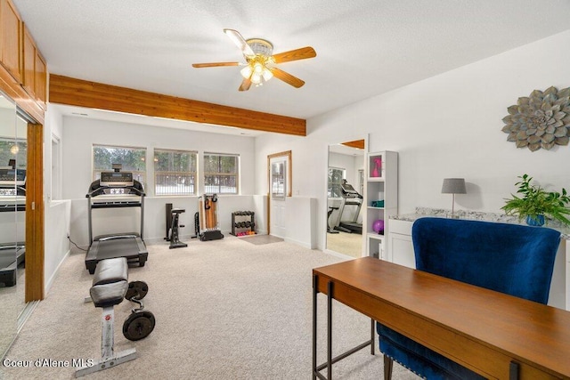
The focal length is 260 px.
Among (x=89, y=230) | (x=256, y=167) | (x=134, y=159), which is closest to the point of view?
(x=89, y=230)

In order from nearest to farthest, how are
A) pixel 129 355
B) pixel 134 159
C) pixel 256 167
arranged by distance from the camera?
pixel 129 355, pixel 134 159, pixel 256 167

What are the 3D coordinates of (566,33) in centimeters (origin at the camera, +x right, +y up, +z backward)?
(272, 151, -252)

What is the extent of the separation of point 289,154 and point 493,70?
165 inches

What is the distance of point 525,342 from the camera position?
0.92m

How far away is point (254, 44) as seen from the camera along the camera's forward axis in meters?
2.66

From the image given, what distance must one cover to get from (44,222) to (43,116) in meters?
1.24

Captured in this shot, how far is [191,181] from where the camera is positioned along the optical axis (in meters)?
6.97

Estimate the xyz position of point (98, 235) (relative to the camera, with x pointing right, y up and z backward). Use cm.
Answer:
(-392, -95, -550)

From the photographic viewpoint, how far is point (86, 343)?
224 cm

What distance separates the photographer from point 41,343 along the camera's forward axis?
222 cm

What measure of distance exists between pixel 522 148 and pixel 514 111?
41 centimetres

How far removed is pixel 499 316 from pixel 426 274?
545 millimetres

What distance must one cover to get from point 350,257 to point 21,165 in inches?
181

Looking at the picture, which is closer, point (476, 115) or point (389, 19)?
point (389, 19)

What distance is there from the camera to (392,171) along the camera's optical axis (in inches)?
154

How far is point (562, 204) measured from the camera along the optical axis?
2322 mm

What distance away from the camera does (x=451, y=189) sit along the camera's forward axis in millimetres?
3004

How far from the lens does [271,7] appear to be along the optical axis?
2186 mm

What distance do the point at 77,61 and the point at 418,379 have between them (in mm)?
4643

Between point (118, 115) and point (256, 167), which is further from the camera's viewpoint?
point (256, 167)

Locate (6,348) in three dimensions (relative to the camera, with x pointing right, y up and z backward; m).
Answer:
(-2.25, -1.28, -2.11)

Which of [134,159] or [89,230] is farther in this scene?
[134,159]
